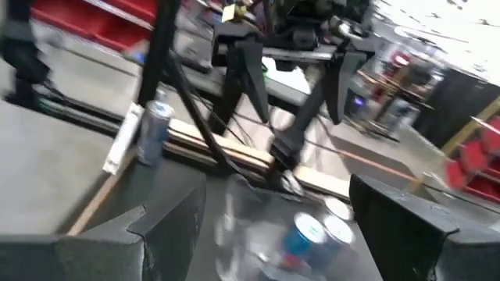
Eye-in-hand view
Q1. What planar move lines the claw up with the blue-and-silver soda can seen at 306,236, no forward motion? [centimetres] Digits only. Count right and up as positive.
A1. 7.1, -22.1

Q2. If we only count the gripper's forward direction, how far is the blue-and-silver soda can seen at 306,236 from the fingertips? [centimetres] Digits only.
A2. 22.2

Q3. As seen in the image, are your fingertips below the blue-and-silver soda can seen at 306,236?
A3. no

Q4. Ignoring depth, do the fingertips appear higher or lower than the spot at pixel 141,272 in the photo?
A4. higher

